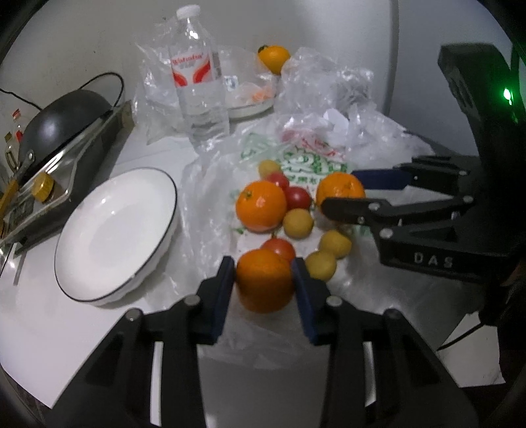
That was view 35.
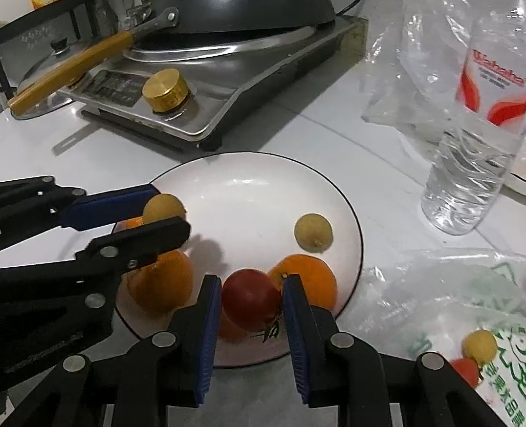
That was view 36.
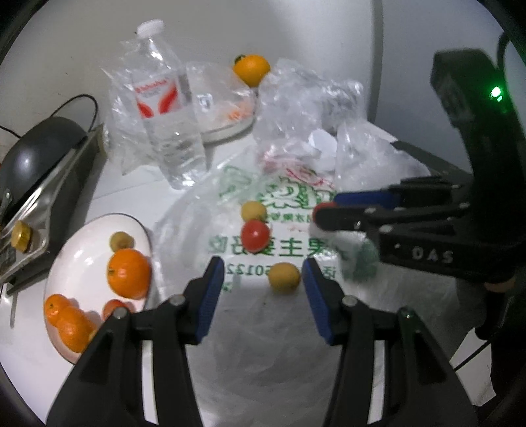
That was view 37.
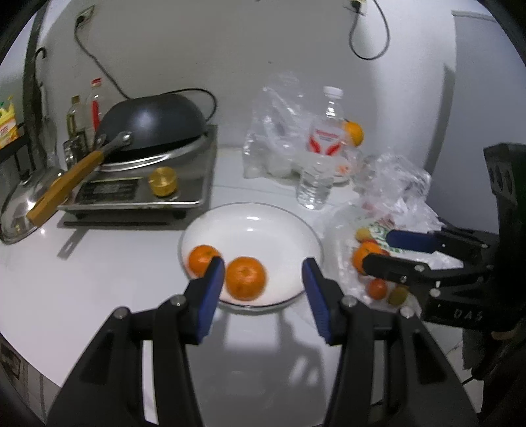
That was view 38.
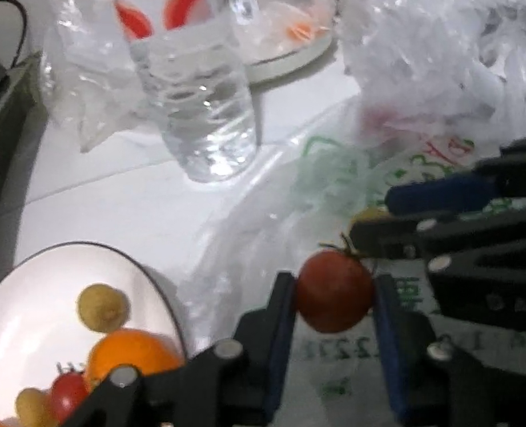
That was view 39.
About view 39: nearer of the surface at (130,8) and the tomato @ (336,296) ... the tomato @ (336,296)
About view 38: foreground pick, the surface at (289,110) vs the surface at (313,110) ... the surface at (289,110)
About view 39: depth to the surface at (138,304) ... 16.4 centimetres
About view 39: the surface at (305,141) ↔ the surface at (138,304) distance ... 12.3 centimetres
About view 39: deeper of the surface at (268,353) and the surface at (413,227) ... the surface at (413,227)
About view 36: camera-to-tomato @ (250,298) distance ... 11.8 centimetres
